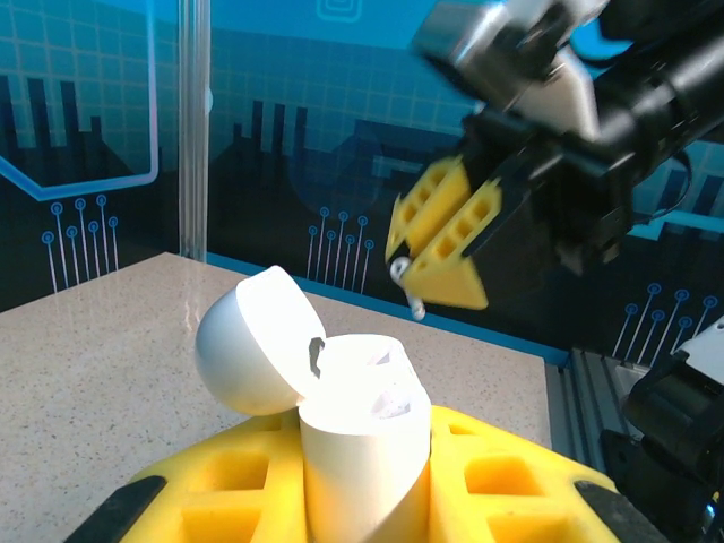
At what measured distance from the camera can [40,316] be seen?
58.1 cm

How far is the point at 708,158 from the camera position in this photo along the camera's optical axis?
0.584m

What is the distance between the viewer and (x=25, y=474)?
36.2 centimetres

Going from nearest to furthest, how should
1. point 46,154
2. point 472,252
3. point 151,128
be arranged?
1. point 472,252
2. point 46,154
3. point 151,128

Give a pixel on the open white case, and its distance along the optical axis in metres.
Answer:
(362,396), 0.076 metres

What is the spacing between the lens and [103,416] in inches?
17.09

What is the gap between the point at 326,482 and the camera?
2.64 inches

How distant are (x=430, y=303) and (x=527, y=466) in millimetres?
703

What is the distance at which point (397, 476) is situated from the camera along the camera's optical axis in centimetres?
6.5

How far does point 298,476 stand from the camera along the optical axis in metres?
0.070

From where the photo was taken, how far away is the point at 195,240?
879mm

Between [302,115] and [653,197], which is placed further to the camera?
[302,115]

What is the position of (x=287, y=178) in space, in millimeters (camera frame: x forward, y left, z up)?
(794, 133, 167)

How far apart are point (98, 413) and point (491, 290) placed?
1.377ft

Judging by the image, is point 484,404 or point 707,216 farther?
point 707,216

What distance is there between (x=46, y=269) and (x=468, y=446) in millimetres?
725

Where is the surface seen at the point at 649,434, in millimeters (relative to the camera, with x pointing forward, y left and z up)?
(374, -247, -141)

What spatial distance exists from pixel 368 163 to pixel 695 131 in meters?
0.558
